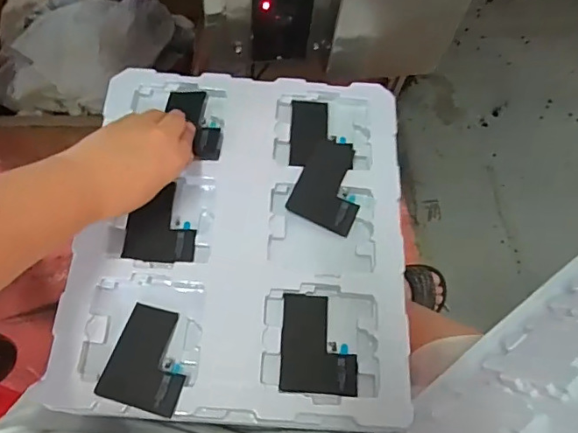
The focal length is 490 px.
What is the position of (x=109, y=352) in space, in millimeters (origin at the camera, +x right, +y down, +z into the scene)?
(-140, 106, 376)

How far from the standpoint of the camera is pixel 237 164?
44.8 centimetres

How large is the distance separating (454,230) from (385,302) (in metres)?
0.781

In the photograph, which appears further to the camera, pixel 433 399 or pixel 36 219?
pixel 433 399

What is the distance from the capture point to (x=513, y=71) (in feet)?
4.245

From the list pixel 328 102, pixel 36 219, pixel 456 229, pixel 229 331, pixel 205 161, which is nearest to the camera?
pixel 36 219

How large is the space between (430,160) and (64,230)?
1.027 meters

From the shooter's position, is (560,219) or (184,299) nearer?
(184,299)

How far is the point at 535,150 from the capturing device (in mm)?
1227

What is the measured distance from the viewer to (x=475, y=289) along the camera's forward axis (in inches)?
42.36

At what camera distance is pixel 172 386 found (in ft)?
1.180

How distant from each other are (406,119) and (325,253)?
2.945 feet

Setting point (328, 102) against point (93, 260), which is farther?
point (328, 102)

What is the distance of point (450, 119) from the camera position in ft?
4.088

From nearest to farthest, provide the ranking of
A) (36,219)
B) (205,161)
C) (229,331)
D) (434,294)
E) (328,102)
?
(36,219) → (229,331) → (205,161) → (328,102) → (434,294)

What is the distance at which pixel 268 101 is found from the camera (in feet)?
1.569

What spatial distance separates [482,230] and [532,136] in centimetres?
30.3

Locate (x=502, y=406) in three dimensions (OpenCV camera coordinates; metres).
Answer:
(0.178, 0.159, 0.417)

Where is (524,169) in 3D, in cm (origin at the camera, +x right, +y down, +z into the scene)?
(55.8, -11.2, 119.8)

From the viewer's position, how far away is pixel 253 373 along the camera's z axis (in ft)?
1.233

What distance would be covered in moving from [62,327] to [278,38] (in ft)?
1.103

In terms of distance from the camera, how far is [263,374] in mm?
377

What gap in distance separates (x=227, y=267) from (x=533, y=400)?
0.272 metres
